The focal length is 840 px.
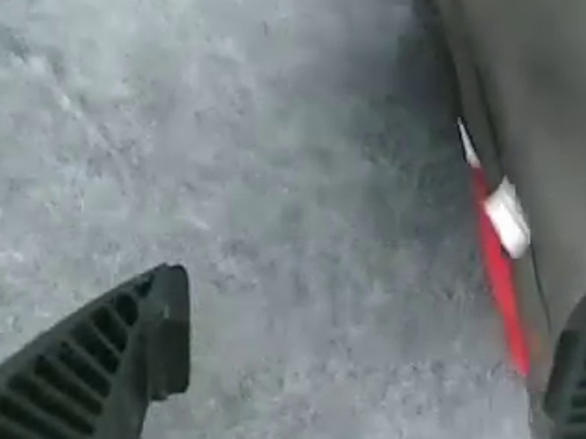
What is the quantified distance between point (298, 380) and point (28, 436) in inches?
7.01

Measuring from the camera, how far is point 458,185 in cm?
27.0

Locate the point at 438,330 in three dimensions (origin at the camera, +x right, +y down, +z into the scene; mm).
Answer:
(46, 35, 275)

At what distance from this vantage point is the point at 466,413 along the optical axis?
282 millimetres

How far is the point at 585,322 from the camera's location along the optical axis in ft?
0.38

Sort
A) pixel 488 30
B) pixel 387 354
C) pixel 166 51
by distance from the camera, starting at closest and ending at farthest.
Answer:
pixel 488 30 < pixel 166 51 < pixel 387 354

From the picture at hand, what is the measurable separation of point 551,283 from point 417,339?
0.06 m

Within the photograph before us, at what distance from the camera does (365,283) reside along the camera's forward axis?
267mm

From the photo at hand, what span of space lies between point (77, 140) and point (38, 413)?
154 mm

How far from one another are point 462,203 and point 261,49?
0.267 ft

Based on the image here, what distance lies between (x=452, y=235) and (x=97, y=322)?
0.572 ft

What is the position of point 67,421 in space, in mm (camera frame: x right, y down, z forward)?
(-26, 23, 98)

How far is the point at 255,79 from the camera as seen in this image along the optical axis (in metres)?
0.25

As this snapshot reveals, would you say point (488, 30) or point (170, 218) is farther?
point (170, 218)

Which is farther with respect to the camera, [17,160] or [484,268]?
[484,268]

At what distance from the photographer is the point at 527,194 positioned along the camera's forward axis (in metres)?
0.22

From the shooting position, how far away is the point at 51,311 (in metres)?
0.24

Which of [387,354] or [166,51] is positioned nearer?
[166,51]

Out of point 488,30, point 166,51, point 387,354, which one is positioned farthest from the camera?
point 387,354

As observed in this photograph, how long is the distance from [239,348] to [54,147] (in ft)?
0.27

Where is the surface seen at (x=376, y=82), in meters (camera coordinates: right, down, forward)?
(0.026, -0.042, 0.258)

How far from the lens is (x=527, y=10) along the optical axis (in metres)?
0.22

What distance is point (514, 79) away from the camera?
0.22 m
